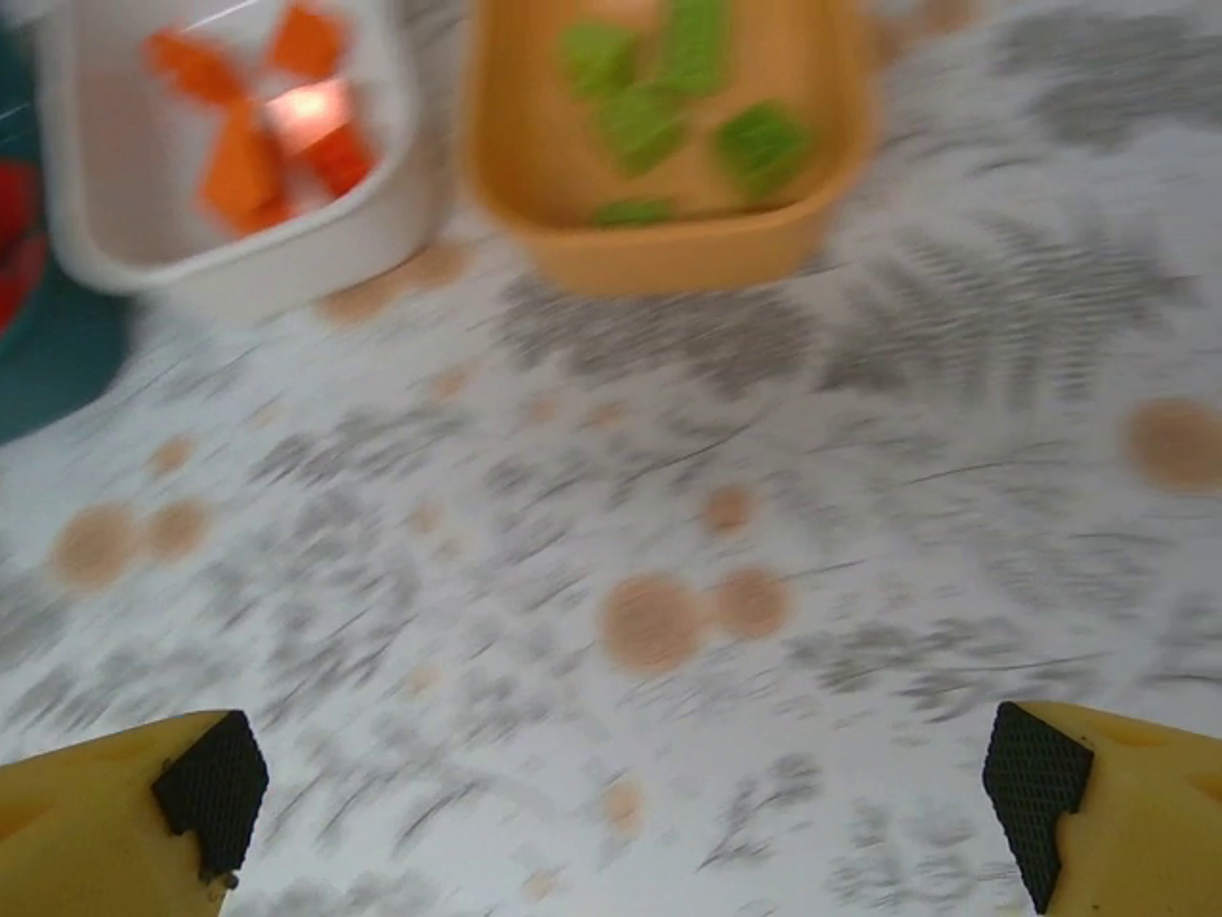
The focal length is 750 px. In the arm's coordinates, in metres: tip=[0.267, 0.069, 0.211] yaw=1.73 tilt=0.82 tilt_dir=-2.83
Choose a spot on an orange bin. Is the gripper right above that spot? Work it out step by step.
Orange bin: at (541, 172)
Where the gripper would land: (710, 742)
Gap right in the image ≈ -0.066 m
Gap up in the image ≈ 0.264 m
Image right, in the arm's axes = (cos(yaw), sin(yaw)) = (cos(1.73), sin(1.73)) = (-0.159, 0.987)
Image up, in the arm's axes = (-sin(yaw), cos(yaw)) = (-0.987, -0.159)
Move = gap right * image right + gap up * image up = -0.066 * (-0.159, 0.987) + 0.264 * (-0.987, -0.159) = (-0.250, -0.107) m
Target = tip + move = (0.267, 0.069) + (-0.250, -0.107) = (0.017, -0.038) m
Distance to move = sqrt((-0.250)^2 + (-0.107)^2) = 0.272 m
Lined up (within 0.02 m)? 0.272 >= 0.02, so no
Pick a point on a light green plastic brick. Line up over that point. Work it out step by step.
Light green plastic brick: at (596, 48)
Where the gripper would land: (710, 742)
Gap right in the image ≈ -0.032 m
Gap up in the image ≈ 0.306 m
Image right, in the arm's axes = (cos(yaw), sin(yaw)) = (cos(1.73), sin(1.73)) = (-0.159, 0.987)
Image up, in the arm's axes = (-sin(yaw), cos(yaw)) = (-0.987, -0.159)
Move = gap right * image right + gap up * image up = -0.032 * (-0.159, 0.987) + 0.306 * (-0.987, -0.159) = (-0.297, -0.080) m
Target = tip + move = (0.267, 0.069) + (-0.297, -0.080) = (-0.030, -0.011) m
Distance to move = sqrt((-0.297)^2 + (-0.080)^2) = 0.308 m
Lined up to begin with (within 0.02 m)? 0.308 >= 0.02, so no
